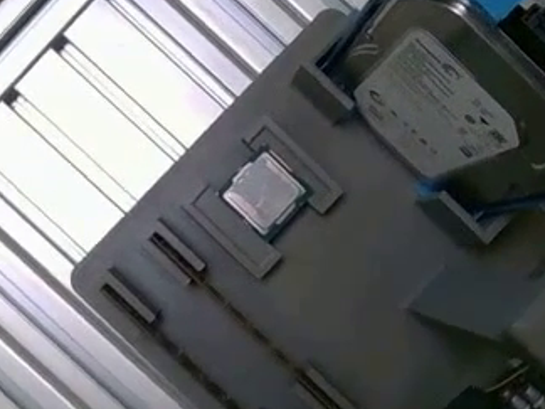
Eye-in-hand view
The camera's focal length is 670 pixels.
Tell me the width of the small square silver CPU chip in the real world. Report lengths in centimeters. ~3.5 cm
